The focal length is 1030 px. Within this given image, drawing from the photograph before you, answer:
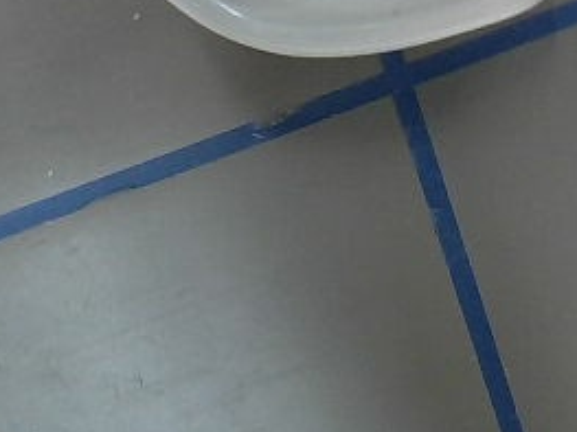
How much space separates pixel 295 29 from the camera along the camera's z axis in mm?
433

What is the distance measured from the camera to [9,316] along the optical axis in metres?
0.442

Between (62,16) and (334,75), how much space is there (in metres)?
0.115

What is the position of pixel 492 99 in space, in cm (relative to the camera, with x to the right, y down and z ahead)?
(8.6, -4.9, 44.3)

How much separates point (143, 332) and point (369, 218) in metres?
0.110

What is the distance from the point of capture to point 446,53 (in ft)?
1.443

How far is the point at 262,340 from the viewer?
45.1 centimetres

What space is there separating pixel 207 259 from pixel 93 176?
2.37 inches

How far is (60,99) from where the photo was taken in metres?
0.431

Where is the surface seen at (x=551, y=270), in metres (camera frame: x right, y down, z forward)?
(0.115, 0.024, 0.455)

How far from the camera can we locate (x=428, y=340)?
456mm

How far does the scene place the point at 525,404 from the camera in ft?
1.518

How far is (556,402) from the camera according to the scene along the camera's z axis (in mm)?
463

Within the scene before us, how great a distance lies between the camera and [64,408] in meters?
0.449

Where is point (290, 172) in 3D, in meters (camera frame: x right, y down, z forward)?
(0.001, -0.018, 0.442)

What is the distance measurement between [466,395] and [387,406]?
0.036m

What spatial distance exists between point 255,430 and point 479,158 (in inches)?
6.10

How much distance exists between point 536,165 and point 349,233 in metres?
0.085
